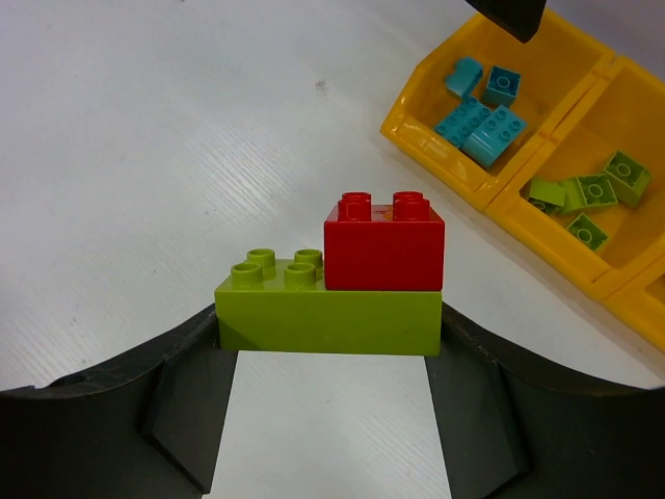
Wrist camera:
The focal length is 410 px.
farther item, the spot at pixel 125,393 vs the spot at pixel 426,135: spot at pixel 426,135
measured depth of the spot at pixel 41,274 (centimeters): 34.5
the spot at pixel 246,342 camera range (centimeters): 11.9
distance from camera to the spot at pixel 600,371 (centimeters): 34.2
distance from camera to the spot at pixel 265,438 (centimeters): 31.3
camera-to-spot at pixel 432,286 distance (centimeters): 10.9
